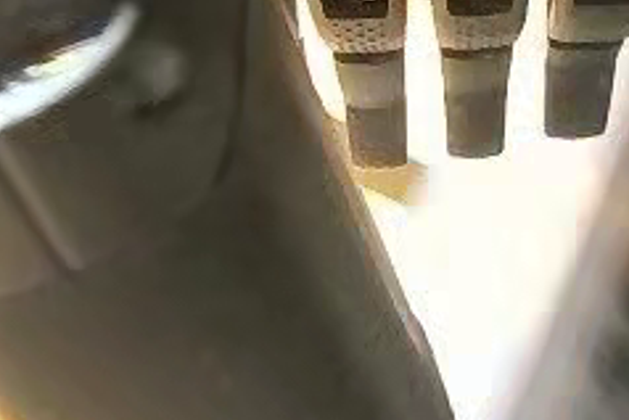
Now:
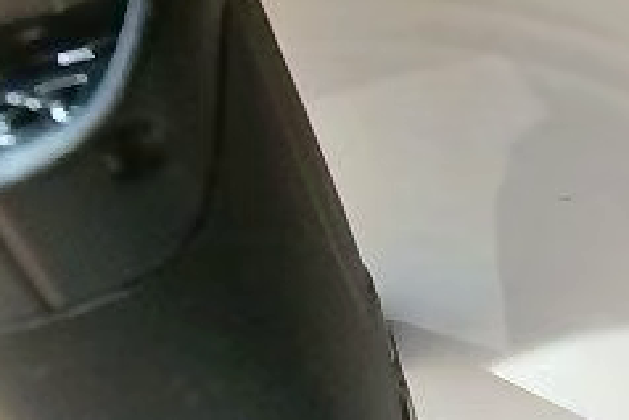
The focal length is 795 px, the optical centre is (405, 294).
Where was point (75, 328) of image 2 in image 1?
on the gripper
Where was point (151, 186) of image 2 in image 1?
on the gripper
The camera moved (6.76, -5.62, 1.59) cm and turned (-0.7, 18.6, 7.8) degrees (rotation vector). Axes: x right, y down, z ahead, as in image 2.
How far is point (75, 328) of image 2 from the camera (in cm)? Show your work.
Match in image 1: it moves with the camera, so can't triangulate
Depth by eye: about 5.6 cm
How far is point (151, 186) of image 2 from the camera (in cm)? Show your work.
Match in image 1: it moves with the camera, so can't triangulate
Depth by eye: about 5.2 cm
